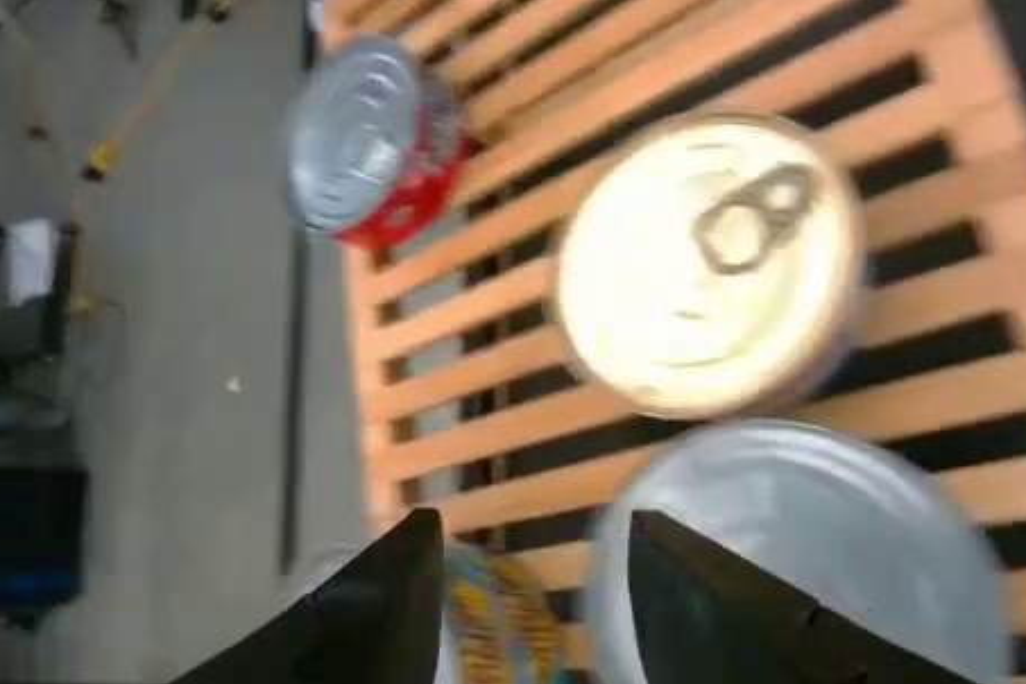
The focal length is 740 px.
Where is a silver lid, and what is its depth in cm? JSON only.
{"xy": [356, 116], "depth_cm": 30.3}
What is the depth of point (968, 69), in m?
0.200
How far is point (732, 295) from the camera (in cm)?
19.4
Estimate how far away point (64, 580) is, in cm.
243.8
